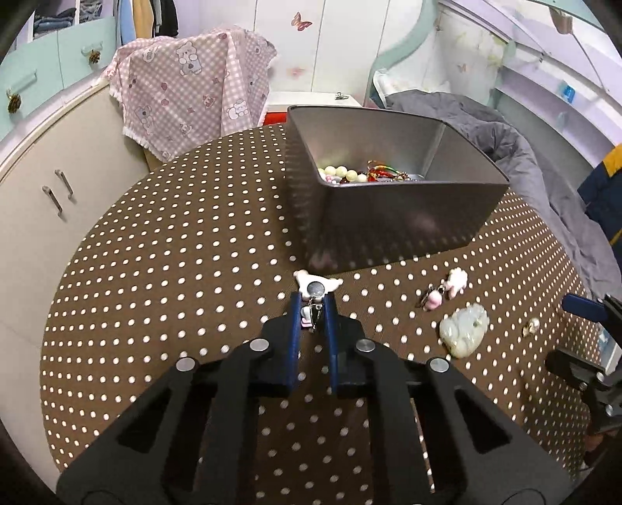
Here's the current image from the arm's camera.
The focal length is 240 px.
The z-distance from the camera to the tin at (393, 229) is 12.4cm.
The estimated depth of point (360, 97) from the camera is 142.2cm.
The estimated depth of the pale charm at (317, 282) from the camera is 13.4cm.
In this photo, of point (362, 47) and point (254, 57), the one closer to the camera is point (254, 57).
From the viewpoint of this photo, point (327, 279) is 13.8cm away.
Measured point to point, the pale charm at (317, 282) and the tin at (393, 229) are 5.1cm apart.
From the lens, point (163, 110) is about 66.7cm away.
